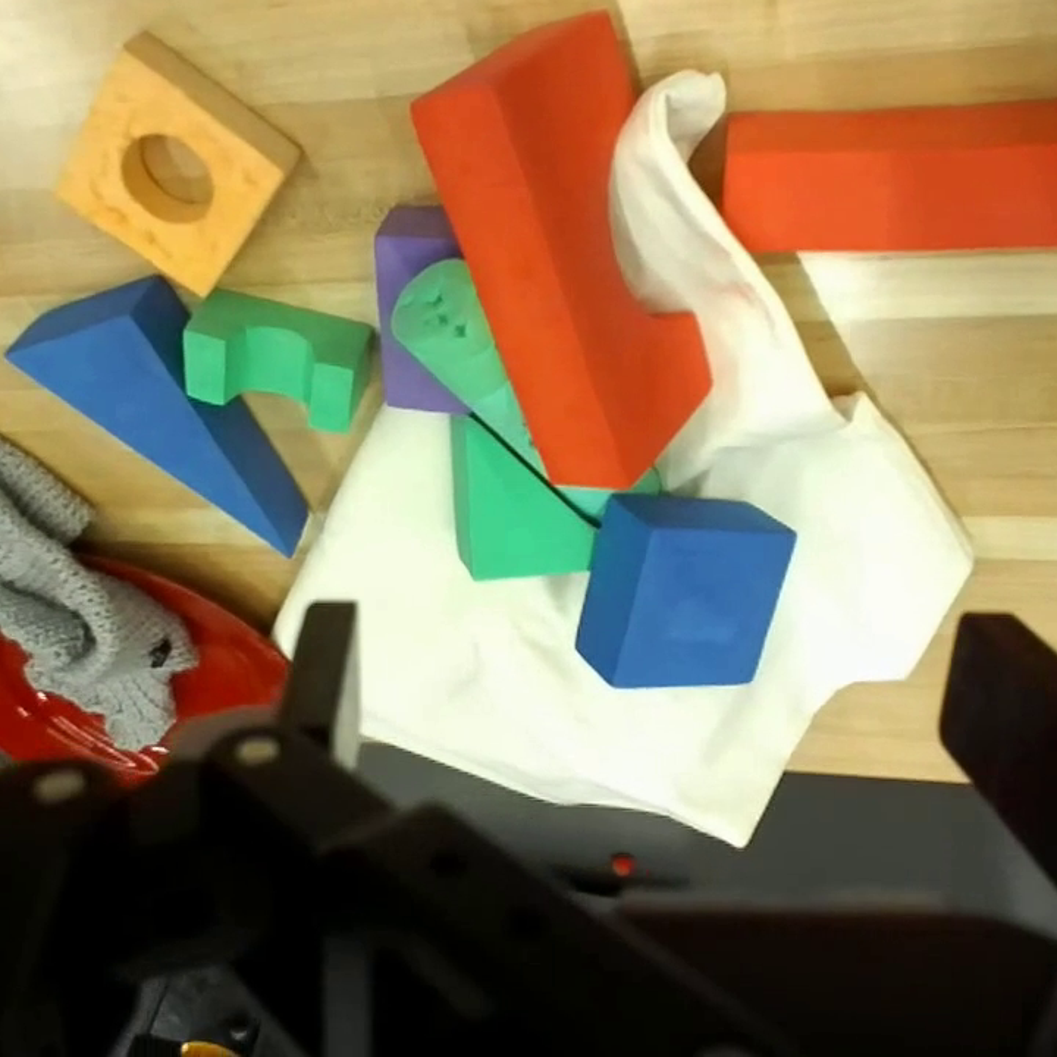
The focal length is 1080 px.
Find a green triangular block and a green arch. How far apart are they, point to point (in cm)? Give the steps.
Green triangular block: pixel (508, 507), depth ≈ 46.9 cm
Green arch: pixel (273, 344), depth ≈ 48.5 cm
Gap in the image plane ≈ 12.8 cm
Depth gap = 48.5 - 46.9 = 1.6 cm
Straight-line distance = √(gap in the image plane² + depth gap²) = √(12.8² + 1.6²) = 12.9 cm
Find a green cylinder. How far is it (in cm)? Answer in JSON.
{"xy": [445, 314], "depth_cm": 38.6}
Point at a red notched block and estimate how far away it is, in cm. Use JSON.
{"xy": [538, 235], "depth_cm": 34.8}
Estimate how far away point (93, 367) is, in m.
0.493
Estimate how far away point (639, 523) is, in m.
0.443
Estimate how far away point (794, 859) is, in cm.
253.9
